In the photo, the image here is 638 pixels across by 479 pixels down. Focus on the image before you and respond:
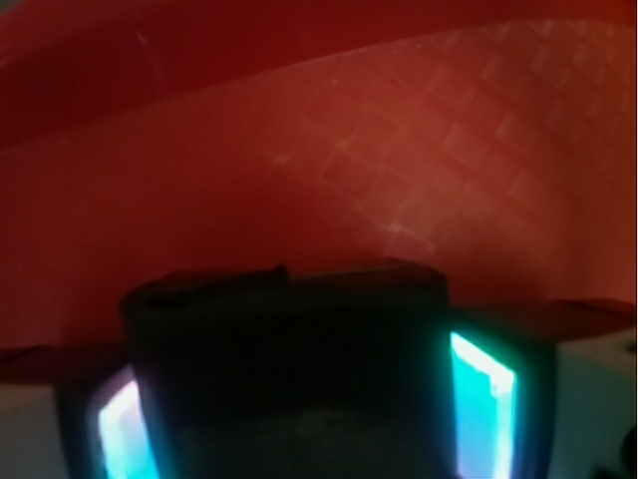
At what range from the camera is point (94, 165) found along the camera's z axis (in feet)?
0.252
